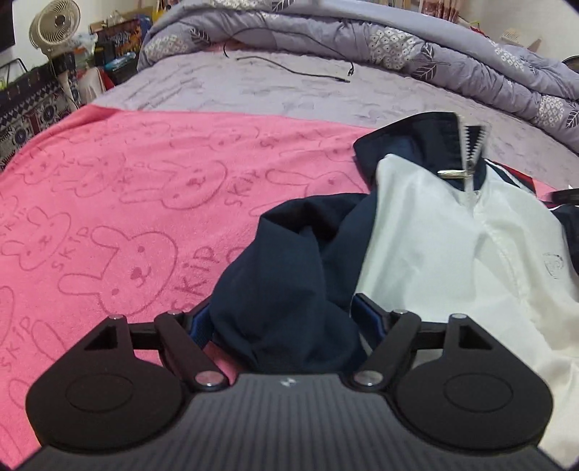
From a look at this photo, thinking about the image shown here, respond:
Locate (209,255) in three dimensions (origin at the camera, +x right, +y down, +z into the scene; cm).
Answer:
(-5.9, 1.4, 18.9)

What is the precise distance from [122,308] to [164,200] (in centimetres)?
11.0

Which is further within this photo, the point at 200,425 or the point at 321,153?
the point at 321,153

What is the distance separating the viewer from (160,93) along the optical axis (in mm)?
447

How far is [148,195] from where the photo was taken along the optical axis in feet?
0.756

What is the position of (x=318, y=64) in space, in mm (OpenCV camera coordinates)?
(72, -452, 615)

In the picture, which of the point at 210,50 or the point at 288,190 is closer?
the point at 288,190

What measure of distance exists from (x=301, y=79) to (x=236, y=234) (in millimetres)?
455

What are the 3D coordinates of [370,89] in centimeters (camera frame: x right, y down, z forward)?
(16.9, -31.7, 51.1)

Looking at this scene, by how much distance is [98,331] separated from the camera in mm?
74

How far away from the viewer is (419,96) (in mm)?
530

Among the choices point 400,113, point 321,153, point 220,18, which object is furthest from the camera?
point 220,18

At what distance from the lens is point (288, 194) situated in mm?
240

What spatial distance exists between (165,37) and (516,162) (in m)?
1.022

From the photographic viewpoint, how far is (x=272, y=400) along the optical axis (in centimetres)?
5.3

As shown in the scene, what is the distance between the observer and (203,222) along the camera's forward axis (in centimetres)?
21.1

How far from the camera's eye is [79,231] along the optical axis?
0.195 meters

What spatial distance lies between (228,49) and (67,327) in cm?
86.7

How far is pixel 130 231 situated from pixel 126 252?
0.023 metres

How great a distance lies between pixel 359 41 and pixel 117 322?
32.60 inches

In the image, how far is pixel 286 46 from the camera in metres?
0.670

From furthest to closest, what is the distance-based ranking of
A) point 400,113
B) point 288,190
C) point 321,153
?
point 400,113
point 321,153
point 288,190

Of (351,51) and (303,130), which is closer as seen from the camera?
(303,130)
